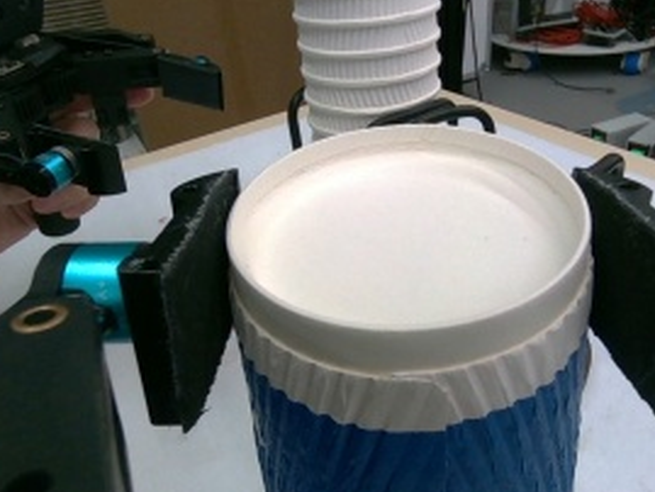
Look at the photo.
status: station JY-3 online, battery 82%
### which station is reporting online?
Station JY-3 is reporting online.

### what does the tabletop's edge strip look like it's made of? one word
Wood

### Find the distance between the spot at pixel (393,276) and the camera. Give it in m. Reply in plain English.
0.079 m from the camera.

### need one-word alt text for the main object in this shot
Cup

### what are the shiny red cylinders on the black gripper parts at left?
The shiny cylinders at left are teal blue rather than red, and they look like metal joint parts.

